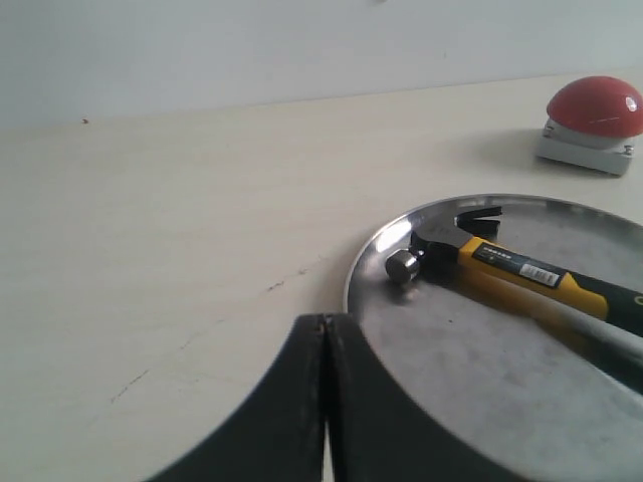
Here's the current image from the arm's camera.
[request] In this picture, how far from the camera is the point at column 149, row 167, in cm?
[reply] About 56.1 cm
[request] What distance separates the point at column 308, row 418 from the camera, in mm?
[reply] About 74 mm
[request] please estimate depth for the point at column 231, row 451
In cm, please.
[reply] About 6.5 cm
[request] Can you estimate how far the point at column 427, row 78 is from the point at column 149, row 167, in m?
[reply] About 0.392 m
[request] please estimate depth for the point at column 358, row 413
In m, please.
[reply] About 0.075 m
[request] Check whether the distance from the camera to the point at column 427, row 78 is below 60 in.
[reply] Yep
